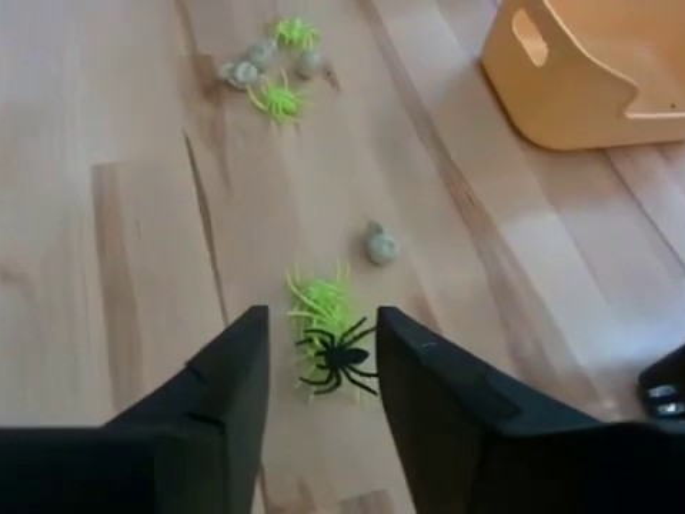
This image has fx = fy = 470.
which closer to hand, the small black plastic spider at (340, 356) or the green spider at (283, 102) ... The small black plastic spider.
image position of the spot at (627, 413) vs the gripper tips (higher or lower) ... Lower.
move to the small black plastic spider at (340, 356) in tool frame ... Right 0.9 cm, down 4.5 cm, forward 5.8 cm.
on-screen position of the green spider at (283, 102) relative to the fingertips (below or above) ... Above.
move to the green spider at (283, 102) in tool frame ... Left 1.4 cm, up 4.4 cm, forward 15.2 cm.
